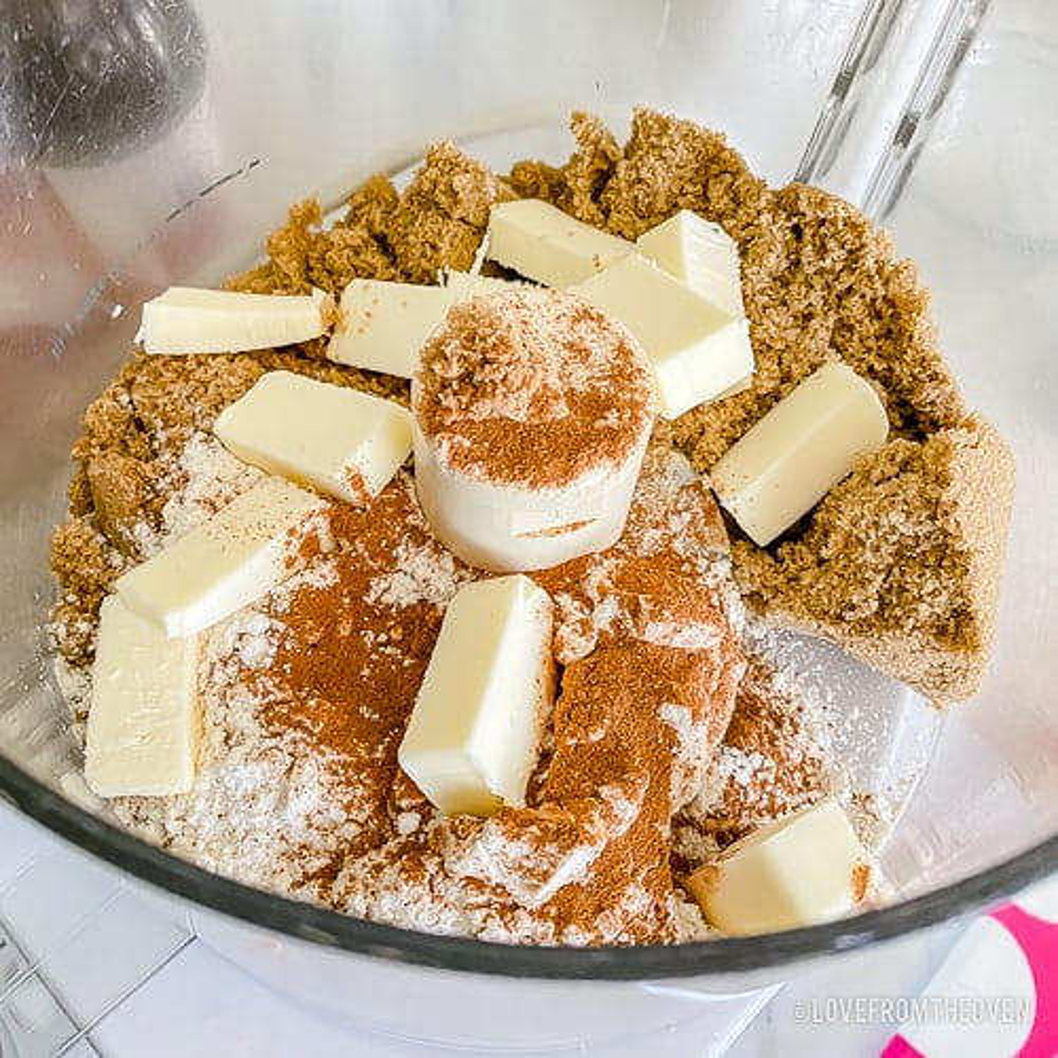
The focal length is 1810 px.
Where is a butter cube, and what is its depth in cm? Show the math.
Location: (483, 699)
Opposite edges: (453, 813), (515, 574)
Size in the image = sqrt((515 - 453)^2 + (813 - 574)^2) = 247 px
True size: about 3.9 cm
Depth = focal length * true size / size in the image = 1810 * 3.9 / 247 = 28.6 cm
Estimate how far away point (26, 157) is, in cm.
34.8
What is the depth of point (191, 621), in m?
0.30
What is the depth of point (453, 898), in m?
0.28
